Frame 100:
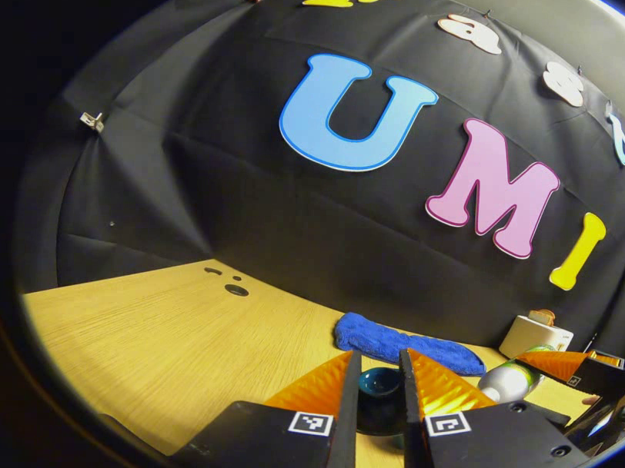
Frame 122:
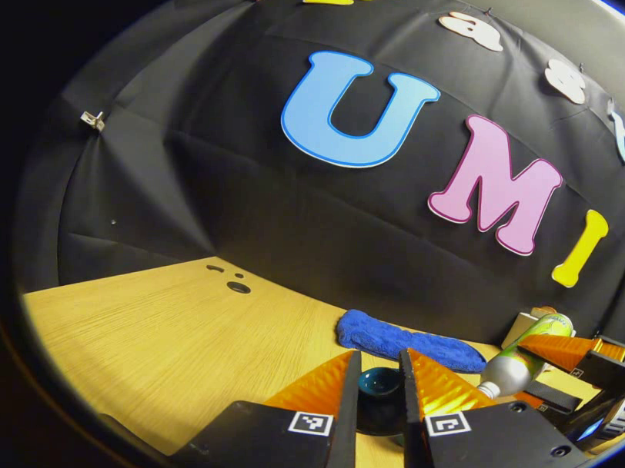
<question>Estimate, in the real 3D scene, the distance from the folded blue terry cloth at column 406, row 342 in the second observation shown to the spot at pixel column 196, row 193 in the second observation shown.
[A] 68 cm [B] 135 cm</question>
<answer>A</answer>
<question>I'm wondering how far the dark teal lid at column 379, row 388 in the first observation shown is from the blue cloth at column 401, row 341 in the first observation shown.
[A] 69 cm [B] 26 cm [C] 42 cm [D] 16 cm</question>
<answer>C</answer>
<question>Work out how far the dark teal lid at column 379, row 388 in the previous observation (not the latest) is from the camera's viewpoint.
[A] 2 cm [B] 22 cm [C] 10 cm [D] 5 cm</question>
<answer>C</answer>
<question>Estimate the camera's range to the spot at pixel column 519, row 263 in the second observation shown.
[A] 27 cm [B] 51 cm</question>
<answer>B</answer>
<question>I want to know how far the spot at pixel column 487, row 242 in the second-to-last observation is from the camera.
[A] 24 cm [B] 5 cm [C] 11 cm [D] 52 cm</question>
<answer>D</answer>
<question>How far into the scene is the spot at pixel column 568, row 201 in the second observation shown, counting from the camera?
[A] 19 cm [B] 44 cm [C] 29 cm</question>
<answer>B</answer>
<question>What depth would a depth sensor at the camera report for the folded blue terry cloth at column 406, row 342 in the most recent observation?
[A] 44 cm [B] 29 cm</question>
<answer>A</answer>
